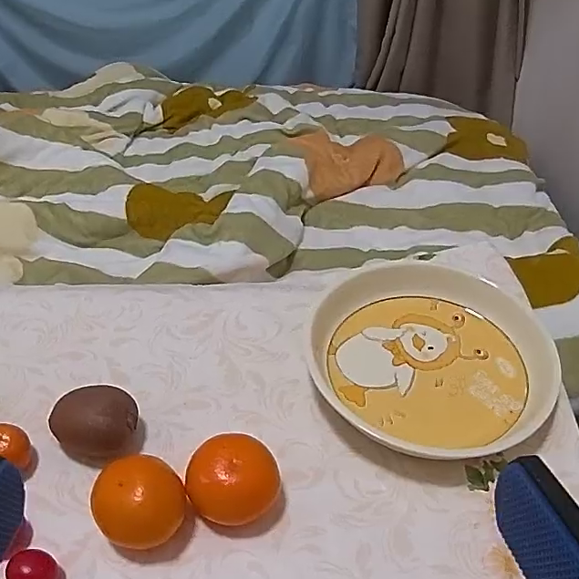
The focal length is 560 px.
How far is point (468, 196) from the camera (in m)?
0.945
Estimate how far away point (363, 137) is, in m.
1.102
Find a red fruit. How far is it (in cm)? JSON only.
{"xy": [35, 575], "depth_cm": 28.1}
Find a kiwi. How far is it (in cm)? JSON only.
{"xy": [96, 419], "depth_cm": 35.3}
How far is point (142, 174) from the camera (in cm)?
104.6
